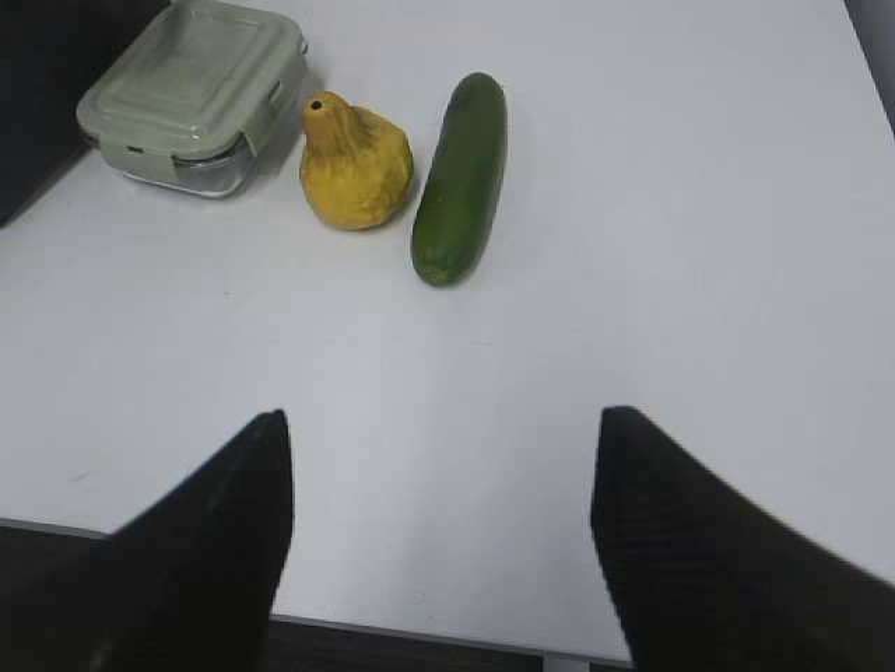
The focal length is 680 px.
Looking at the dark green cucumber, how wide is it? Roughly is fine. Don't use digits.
four centimetres
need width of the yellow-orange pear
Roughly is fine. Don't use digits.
six centimetres
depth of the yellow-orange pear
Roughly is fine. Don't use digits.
thirty-nine centimetres
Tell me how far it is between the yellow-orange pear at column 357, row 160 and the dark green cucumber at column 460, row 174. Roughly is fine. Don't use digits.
six centimetres
